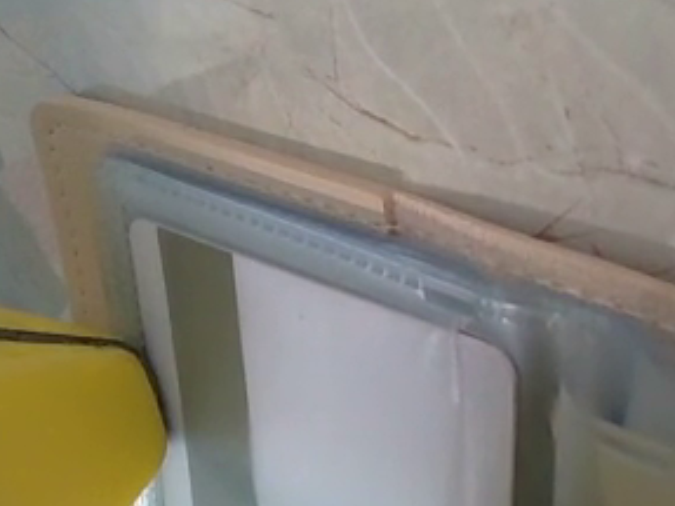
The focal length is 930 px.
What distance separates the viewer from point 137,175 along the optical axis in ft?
0.372

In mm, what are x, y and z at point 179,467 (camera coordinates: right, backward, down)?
(-21, -130, 29)

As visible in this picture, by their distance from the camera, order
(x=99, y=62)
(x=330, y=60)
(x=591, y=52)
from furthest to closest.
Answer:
(x=99, y=62) > (x=330, y=60) > (x=591, y=52)

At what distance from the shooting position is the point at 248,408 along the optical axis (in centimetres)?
11.3

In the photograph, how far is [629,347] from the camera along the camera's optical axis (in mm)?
73

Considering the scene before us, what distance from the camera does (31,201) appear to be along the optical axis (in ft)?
0.470

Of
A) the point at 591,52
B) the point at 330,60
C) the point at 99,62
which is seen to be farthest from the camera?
the point at 99,62

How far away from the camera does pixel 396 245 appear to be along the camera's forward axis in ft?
0.290

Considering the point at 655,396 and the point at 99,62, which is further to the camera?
the point at 99,62

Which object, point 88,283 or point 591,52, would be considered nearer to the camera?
point 591,52

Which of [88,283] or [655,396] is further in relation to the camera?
[88,283]

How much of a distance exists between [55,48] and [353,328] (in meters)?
0.057

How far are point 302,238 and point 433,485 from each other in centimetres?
2.9

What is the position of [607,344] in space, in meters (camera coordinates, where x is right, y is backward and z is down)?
(0.023, -0.075, 0.008)

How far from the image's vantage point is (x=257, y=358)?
0.354 ft

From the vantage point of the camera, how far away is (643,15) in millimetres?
65

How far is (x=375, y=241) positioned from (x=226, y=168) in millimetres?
22

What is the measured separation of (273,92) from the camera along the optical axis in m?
0.097

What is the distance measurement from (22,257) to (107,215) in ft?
0.125

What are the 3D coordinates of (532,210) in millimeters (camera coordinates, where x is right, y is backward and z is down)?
(17, -79, -4)

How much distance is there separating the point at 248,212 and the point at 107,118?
2.7cm

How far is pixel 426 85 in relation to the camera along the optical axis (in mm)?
82

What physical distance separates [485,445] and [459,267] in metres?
0.017
